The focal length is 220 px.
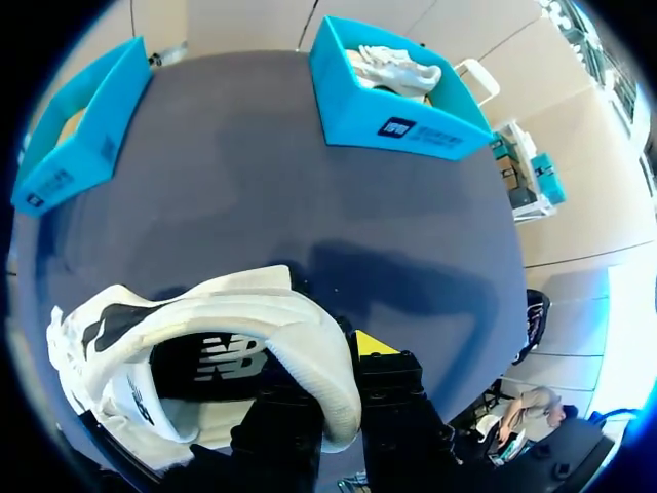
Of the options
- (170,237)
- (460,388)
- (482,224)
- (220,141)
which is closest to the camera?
(170,237)

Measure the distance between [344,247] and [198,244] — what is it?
0.217 metres

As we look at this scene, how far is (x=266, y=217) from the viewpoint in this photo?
0.962 feet

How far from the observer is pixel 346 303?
319 mm

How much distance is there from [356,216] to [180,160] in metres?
0.310

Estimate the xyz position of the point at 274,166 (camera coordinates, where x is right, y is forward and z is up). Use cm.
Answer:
(-10.7, 30.7, 13.4)

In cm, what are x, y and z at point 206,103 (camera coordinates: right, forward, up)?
(-25.4, 27.1, 27.8)

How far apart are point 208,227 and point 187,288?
0.090m

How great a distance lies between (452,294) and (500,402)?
1.726 metres

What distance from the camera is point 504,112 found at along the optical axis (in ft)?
4.144

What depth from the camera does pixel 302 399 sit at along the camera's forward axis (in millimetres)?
64

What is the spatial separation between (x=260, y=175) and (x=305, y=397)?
30.9 centimetres

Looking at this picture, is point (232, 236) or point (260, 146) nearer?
point (232, 236)

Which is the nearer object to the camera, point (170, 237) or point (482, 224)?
point (170, 237)

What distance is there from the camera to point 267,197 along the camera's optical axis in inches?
11.71

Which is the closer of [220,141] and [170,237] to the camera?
[170,237]

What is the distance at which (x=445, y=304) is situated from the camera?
39.3cm

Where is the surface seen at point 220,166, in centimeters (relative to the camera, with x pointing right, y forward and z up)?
(-18.8, 27.5, 13.1)

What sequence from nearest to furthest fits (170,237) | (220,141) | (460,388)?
(170,237)
(220,141)
(460,388)

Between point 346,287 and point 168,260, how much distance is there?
0.268m

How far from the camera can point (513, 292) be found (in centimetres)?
52.3

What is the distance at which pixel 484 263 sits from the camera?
0.466 m

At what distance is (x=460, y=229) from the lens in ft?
1.452
